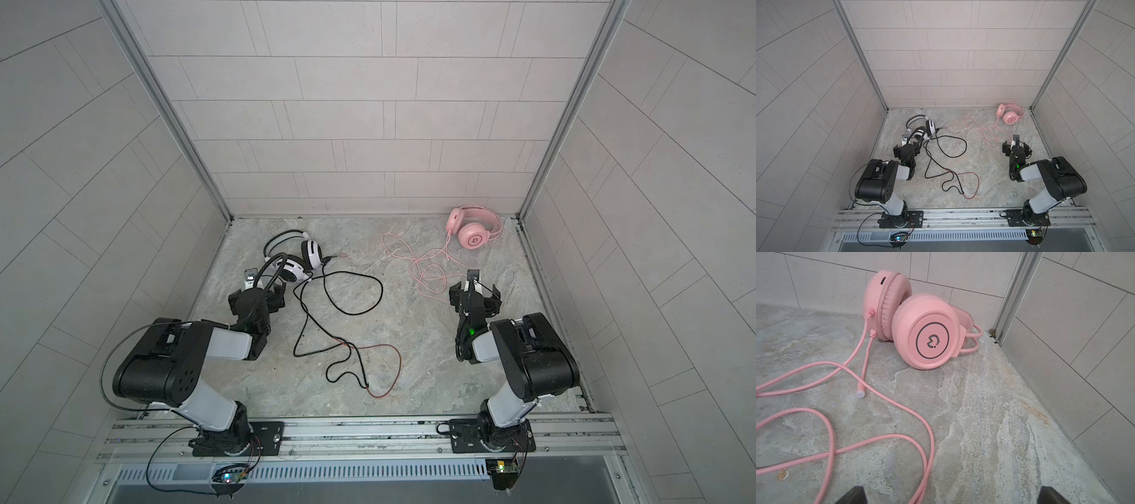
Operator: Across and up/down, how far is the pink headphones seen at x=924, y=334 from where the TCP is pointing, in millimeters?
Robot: Just 31mm left and 47mm up.
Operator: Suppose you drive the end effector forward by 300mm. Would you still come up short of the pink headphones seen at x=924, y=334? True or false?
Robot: false
